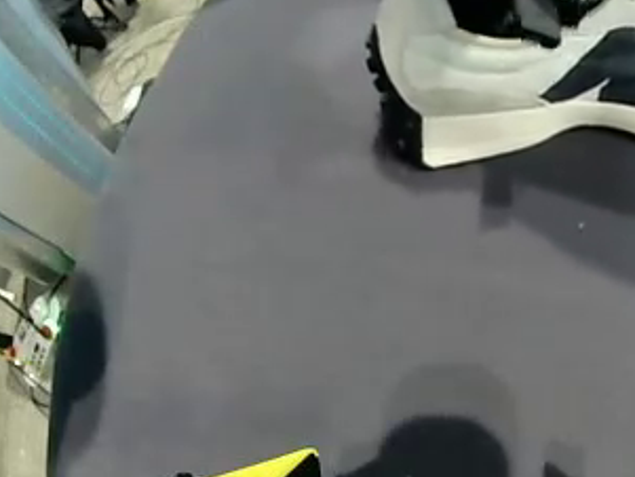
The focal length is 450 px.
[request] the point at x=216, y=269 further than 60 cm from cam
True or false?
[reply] False
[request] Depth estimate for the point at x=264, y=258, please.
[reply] Approx. 27.1 cm
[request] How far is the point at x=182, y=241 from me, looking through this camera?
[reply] Approx. 29.7 cm
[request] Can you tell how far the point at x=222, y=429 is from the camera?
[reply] Approx. 24.1 cm
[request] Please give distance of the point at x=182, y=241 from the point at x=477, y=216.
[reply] Approx. 19.3 cm
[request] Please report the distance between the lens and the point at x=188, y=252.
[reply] Approx. 29.2 cm
